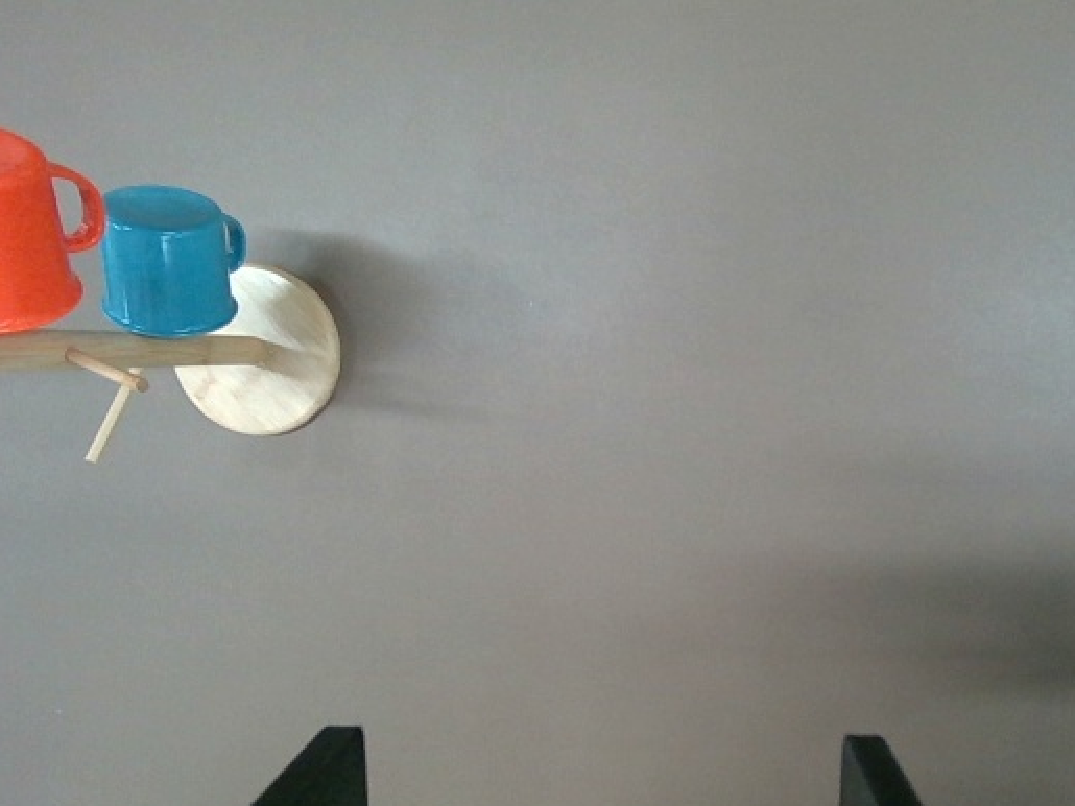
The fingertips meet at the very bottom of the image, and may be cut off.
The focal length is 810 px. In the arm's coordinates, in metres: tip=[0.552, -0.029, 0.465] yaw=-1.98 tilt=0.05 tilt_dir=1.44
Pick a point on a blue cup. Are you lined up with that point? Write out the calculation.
Blue cup: at (174, 247)
Going straight down, the gripper lands at: (671, 492)
Gap right in the image ≈ -0.280 m
Gap up in the image ≈ 0.168 m
Image right, in the arm's axes = (cos(yaw), sin(yaw)) = (cos(-1.98), sin(-1.98)) = (-0.398, -0.917)
Image up, in the arm's axes = (-sin(yaw), cos(yaw)) = (0.917, -0.398)
Move = gap right × image right + gap up × image up = -0.280 × (-0.398, -0.917) + 0.168 × (0.917, -0.398) = (0.265, 0.190) m
New position = tip + move = (0.552, -0.029) + (0.265, 0.190) = (0.817, 0.161) m
Length of the move = √(0.265² + 0.190²) = 0.326 m
Lined up (within 0.02 m)? 0.326 ≥ 0.02, so no
